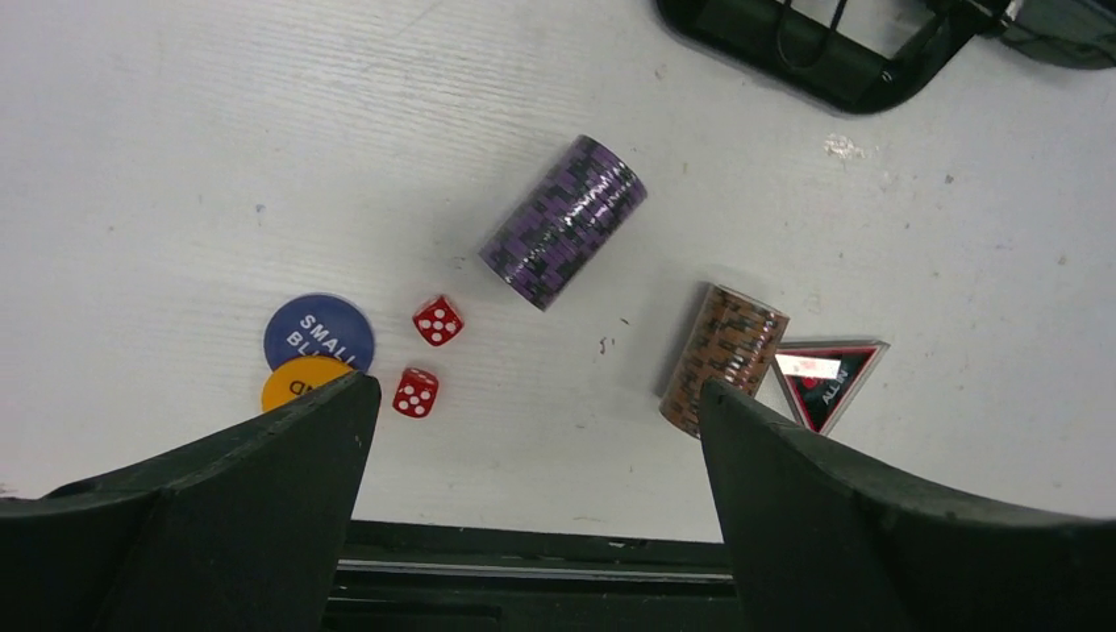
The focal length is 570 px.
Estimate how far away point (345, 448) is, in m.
0.127
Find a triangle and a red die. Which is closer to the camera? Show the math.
Triangle: pixel (819, 398), depth: about 30.6 cm
Red die: pixel (440, 323), depth: about 25.3 cm
Depths: 25.3 < 30.6
Closer: red die
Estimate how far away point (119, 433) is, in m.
0.257
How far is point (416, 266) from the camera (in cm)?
26.0
